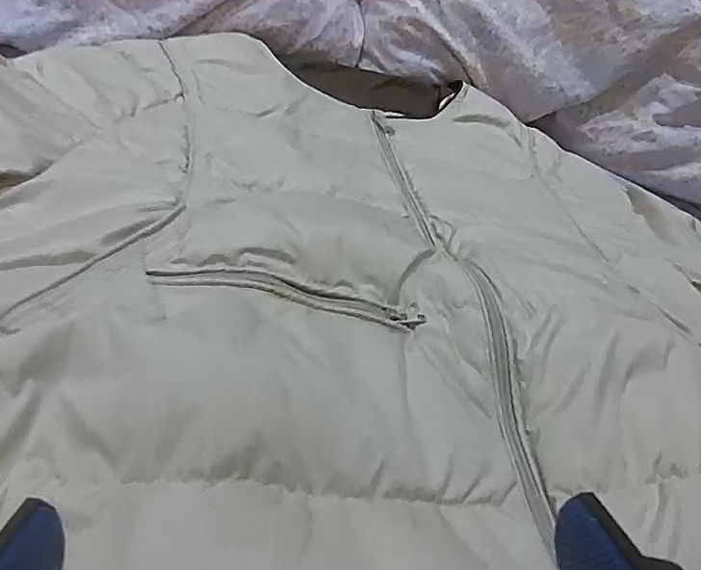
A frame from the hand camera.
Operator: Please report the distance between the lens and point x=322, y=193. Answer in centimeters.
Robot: 34.8 cm
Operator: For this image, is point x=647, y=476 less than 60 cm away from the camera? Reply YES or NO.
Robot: YES
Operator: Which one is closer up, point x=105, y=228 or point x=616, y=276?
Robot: point x=105, y=228
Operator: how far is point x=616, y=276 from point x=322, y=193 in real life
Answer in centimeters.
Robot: 20.1 cm
